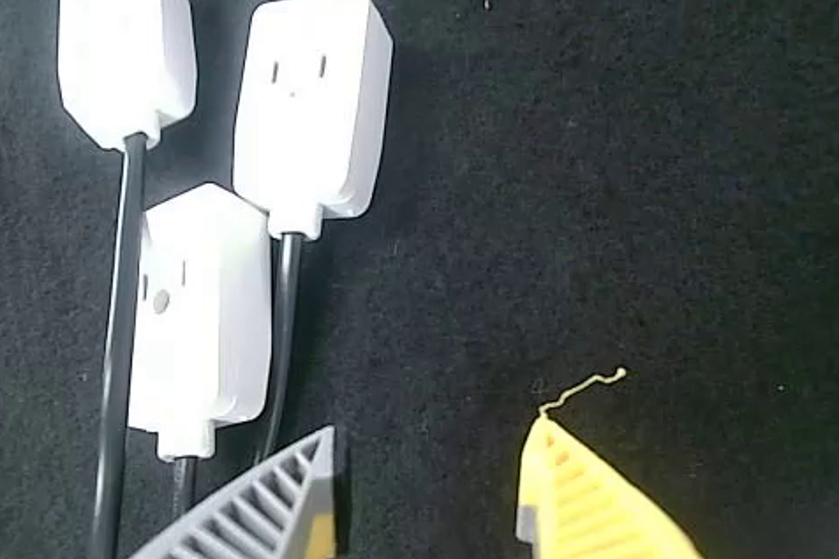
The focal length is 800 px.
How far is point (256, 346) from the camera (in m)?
0.165
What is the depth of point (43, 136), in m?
0.219
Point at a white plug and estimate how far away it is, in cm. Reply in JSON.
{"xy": [319, 50], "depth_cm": 17.6}
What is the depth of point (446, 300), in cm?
16.9
